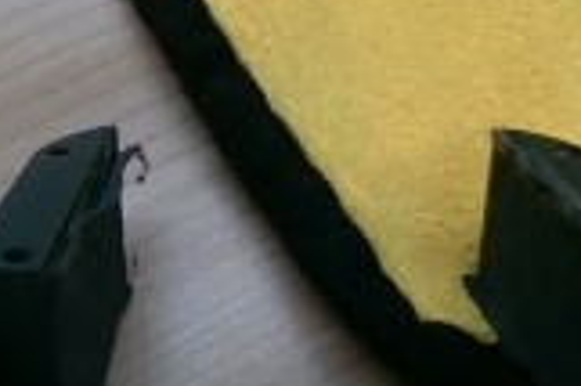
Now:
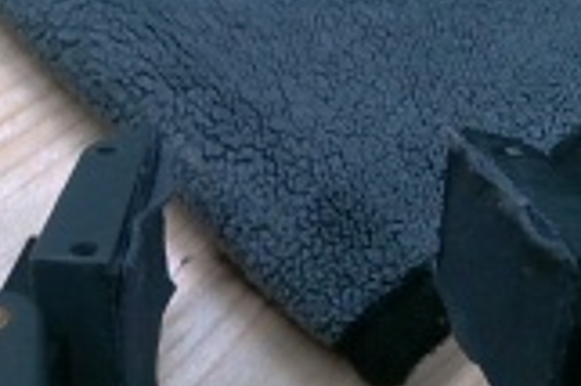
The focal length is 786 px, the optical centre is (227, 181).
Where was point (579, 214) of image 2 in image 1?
on the gripper
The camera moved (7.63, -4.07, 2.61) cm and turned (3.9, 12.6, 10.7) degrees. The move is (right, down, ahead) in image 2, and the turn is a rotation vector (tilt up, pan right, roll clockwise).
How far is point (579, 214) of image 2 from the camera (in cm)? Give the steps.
Match in image 1: it moves with the camera, so can't triangulate
Depth ≈ 7.5 cm
